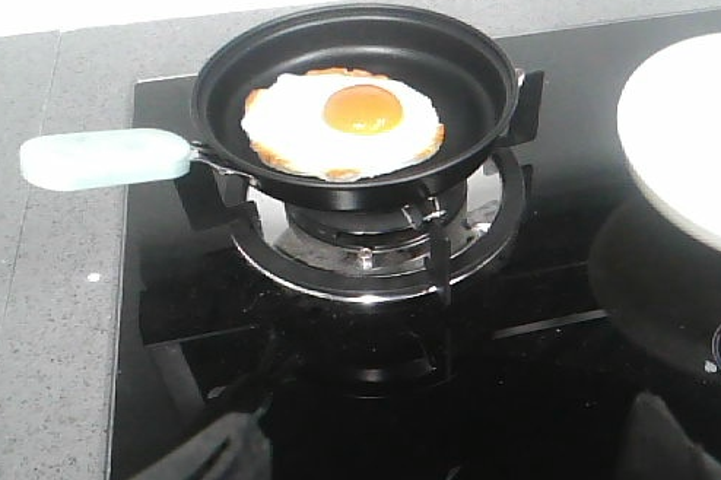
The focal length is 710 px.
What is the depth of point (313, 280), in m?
0.38
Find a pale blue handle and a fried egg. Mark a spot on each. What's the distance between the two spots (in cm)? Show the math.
Pale blue handle: at (102, 156), depth ≈ 28.7 cm
Fried egg: at (343, 118), depth ≈ 36.7 cm
Gap across the image ≈ 9.0 cm
Depth gap = 36.7 - 28.7 = 8.0 cm
Total distance = sqrt(gap across the image^2 + depth gap^2) = sqrt(9.0^2 + 8.0^2) = 12.0 cm
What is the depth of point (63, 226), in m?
0.43
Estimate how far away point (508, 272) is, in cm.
39.8
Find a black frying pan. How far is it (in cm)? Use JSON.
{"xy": [359, 57], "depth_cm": 42.3}
